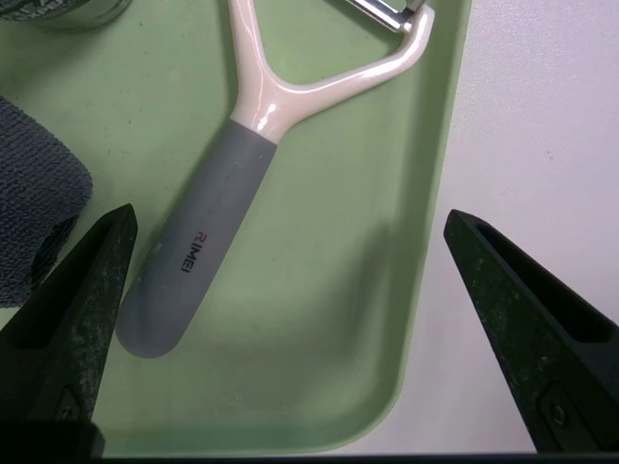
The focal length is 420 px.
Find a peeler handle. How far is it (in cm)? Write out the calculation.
Location: (172, 282)
Edge pixels: (132, 353), (256, 134)
Apparent size = sqrt((256 - 132)**2 + (353 - 134)**2) = 252 px
Actual size ~ 8.3 cm
Distance = focal length * actual size / apparent size = 420 * 8.3 / 252 = 13.8 cm
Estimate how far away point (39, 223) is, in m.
0.112
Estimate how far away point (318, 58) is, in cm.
13.2
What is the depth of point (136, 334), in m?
0.136
